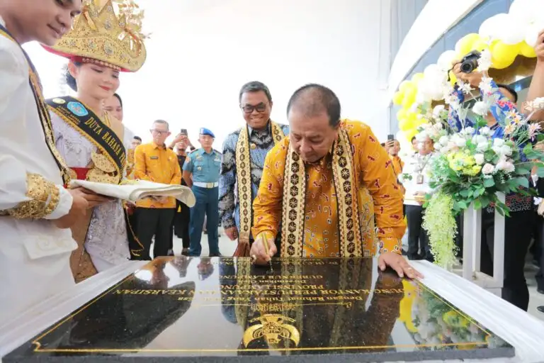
The Euclidean distance from the dark trousers located at (511, 254) to the person holding camera located at (513, 201) measures 0.28 m.
Looking at the person holding camera located at (513, 201) and pixel (327, 118), the camera sits closer to pixel (327, 118).
From the viewpoint of this photo, the dark trousers located at (511, 254) is 2.39 m away.
The estimated depth of pixel (285, 191) from the camera is 2.06 m.
